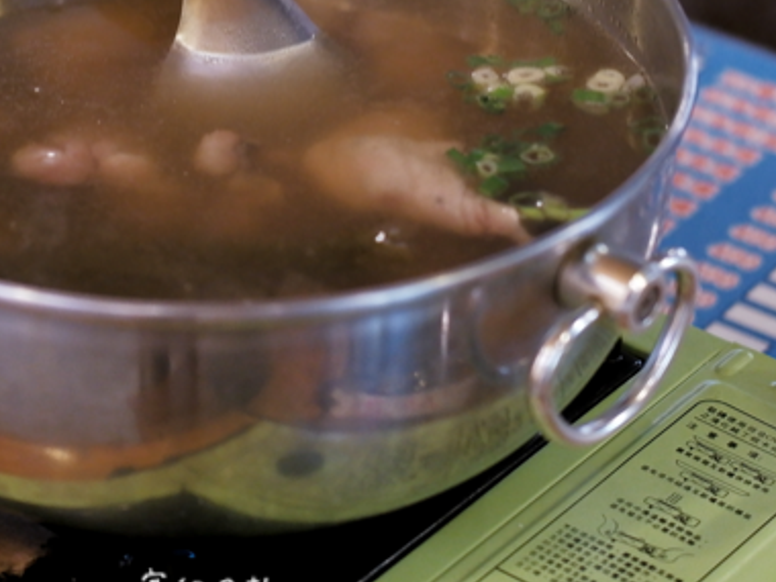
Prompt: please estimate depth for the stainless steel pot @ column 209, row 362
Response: 75.4 centimetres

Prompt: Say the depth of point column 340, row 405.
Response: 77.2 centimetres

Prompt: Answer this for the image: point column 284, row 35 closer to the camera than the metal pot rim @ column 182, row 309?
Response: no

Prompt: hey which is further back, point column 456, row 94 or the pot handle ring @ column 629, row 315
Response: point column 456, row 94

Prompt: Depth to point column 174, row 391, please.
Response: 76.2 centimetres

